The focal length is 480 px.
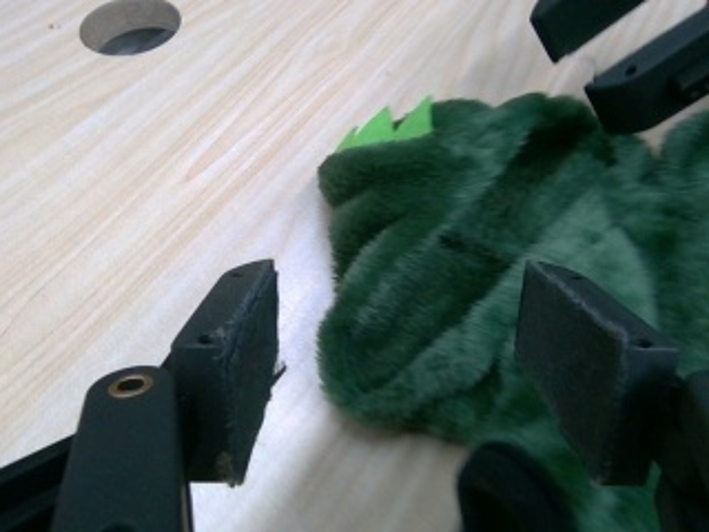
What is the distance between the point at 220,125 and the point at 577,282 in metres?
0.169

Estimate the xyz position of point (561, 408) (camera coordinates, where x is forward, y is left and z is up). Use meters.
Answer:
(0.083, -0.036, -0.025)

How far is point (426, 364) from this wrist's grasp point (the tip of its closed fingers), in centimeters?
3.0

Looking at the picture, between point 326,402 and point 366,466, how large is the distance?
0.073ft

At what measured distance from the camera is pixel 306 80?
0.736ft

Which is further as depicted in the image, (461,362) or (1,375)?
(1,375)

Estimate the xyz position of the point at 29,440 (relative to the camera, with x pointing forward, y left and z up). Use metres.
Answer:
(0.142, 0.096, -0.052)

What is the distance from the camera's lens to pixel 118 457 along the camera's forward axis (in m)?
0.054

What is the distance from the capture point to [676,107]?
137 mm

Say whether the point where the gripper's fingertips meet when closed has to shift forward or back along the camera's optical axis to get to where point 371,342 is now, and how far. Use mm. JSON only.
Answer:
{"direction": "forward", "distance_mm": 24}

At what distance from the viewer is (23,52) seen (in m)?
0.232

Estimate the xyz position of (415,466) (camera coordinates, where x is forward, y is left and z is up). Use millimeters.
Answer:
(140, -18, -59)

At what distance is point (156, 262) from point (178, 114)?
7.6cm

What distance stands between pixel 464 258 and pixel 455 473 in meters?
0.063

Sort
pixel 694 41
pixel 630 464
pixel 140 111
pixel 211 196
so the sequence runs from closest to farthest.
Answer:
pixel 630 464
pixel 694 41
pixel 211 196
pixel 140 111

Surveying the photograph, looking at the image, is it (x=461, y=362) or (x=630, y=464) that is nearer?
(x=630, y=464)

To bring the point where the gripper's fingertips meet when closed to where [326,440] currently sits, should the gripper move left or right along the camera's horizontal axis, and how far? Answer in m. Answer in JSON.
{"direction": "left", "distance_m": 0.018}

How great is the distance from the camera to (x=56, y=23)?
24.4 cm

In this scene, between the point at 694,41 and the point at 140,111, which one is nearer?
the point at 694,41

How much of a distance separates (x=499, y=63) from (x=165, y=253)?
17.8cm

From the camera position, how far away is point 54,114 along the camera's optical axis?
21.1 cm

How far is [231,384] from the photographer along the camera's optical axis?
72 mm

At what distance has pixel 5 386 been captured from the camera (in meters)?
0.150

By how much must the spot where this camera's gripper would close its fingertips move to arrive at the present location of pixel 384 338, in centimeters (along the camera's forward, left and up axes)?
(2.4, 0.2, -1.3)

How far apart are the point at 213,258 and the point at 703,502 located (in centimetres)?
15.2

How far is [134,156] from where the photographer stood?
0.653 ft

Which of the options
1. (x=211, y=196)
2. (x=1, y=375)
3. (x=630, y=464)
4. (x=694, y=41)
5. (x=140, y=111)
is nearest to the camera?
(x=630, y=464)
